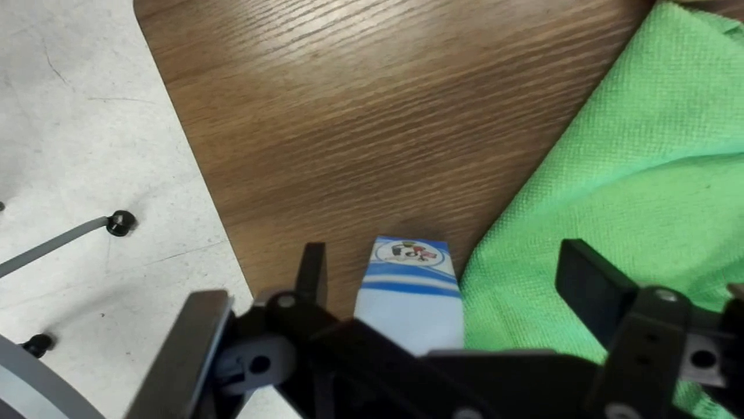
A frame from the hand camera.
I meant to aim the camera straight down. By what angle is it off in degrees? 13
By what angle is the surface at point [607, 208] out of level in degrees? 3
